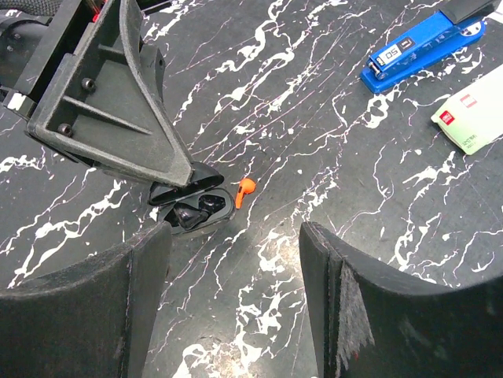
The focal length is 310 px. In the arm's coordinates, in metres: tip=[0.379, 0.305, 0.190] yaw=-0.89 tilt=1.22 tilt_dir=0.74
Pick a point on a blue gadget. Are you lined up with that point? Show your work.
Blue gadget: at (454, 27)
Where the gripper would land if lowered vertically: (264, 263)
Offset right in the picture ≈ 0.203 m
Offset up in the picture ≈ 0.225 m
Picture right, in the arm's axes = (cos(yaw), sin(yaw)) = (cos(-0.89), sin(-0.89)) = (0.629, -0.777)
Picture up, in the arm's axes = (-sin(yaw), cos(yaw)) = (0.777, 0.629)
Move = offset right × picture right + offset up × picture up = 0.203 × (0.629, -0.777) + 0.225 × (0.777, 0.629) = (0.303, -0.016) m
Goal = tip + move = (0.379, 0.305) + (0.303, -0.016) = (0.682, 0.289) m
Length of the move = √(0.303² + (-0.016)²) = 0.303 m
Lined up (within 0.02 m)? 0.303 ≥ 0.02, so no
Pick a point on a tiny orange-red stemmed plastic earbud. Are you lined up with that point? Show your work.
Tiny orange-red stemmed plastic earbud: at (247, 184)
Where the gripper would land if lowered vertically: (264, 263)
Offset right in the picture ≈ -0.015 m
Offset up in the picture ≈ 0.079 m
Picture right, in the arm's axes = (cos(yaw), sin(yaw)) = (cos(-0.89), sin(-0.89)) = (0.629, -0.777)
Picture up, in the arm's axes = (-sin(yaw), cos(yaw)) = (0.777, 0.629)
Move = offset right × picture right + offset up × picture up = -0.015 × (0.629, -0.777) + 0.079 × (0.777, 0.629) = (0.052, 0.061) m
Goal = tip + move = (0.379, 0.305) + (0.052, 0.061) = (0.431, 0.366) m
Length of the move = √(0.052² + 0.061²) = 0.080 m
Lined up (within 0.02 m)? 0.080 ≥ 0.02, so no
